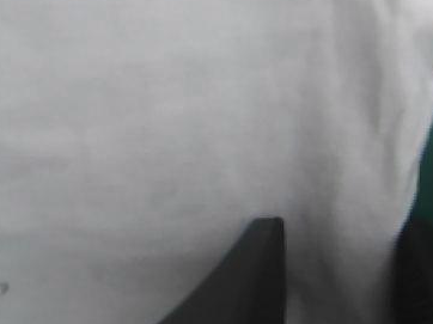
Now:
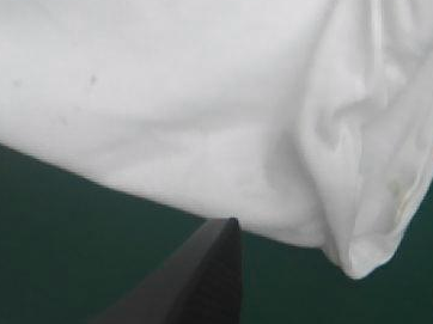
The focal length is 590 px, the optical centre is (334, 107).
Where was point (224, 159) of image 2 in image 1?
out of view
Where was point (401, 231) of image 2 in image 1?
out of view
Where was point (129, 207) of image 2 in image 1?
out of view
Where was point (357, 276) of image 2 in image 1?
out of view
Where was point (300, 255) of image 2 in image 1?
out of view
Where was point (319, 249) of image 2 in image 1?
out of view
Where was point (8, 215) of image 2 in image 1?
out of view
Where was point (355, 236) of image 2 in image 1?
out of view
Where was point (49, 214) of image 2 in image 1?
out of view
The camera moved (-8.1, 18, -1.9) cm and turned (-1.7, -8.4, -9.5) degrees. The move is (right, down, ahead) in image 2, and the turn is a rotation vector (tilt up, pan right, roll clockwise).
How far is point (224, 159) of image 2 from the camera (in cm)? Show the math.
Same point in image 1: out of view, so can't triangulate
Estimated depth: about 19.7 cm
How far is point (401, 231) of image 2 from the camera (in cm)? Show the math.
Same point in image 1: out of view, so can't triangulate
Estimated depth: about 19.0 cm
